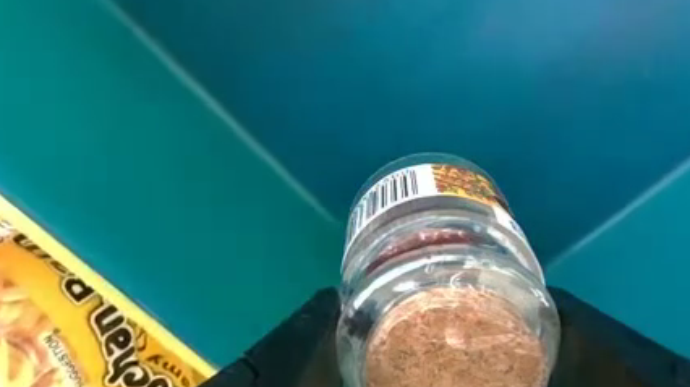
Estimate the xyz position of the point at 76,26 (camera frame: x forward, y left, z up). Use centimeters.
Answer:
(12.9, 6.2, 3.8)

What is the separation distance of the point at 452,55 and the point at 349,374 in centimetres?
8.5

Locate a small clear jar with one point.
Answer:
(441, 311)

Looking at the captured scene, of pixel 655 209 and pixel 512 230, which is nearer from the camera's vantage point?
pixel 512 230

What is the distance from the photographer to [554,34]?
12.9cm

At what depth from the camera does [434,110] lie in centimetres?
14.0

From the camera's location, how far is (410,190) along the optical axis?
11.0 centimetres

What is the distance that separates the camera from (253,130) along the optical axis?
14.9 cm

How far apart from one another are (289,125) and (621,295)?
10.2 centimetres

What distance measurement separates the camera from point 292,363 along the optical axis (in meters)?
0.072

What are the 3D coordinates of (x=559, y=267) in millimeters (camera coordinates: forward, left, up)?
(151, -64, -22)

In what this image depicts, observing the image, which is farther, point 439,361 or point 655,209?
point 655,209

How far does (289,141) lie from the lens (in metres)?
0.149

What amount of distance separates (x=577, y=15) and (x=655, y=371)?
0.094 meters

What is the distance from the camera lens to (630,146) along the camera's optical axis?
0.447ft

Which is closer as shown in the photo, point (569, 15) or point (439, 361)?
point (439, 361)

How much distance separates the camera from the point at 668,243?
13.3 centimetres

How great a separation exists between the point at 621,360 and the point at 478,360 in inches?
0.85
